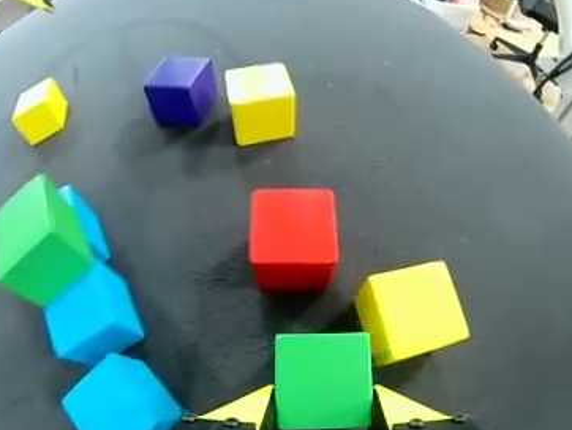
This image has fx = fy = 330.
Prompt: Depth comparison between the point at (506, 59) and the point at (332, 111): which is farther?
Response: The point at (506, 59).

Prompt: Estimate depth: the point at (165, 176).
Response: 169 mm.

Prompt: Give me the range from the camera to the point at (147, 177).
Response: 169 mm.

